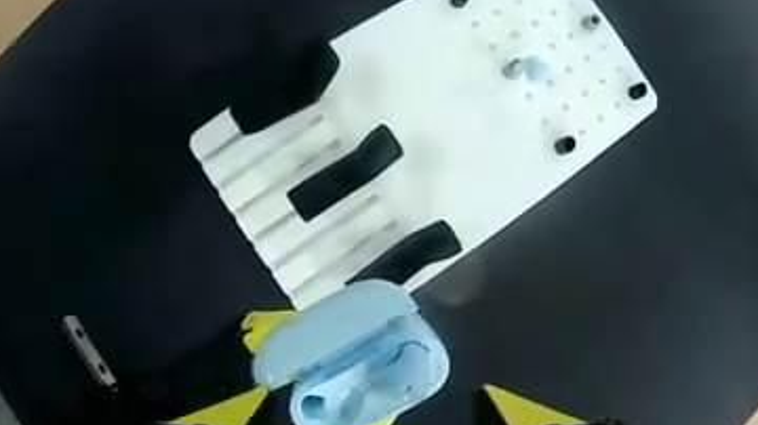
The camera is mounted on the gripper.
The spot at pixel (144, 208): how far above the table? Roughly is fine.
around 0 centimeters

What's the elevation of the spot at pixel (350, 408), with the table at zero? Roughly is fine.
around 16 centimeters

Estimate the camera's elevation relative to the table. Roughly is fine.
around 27 centimeters

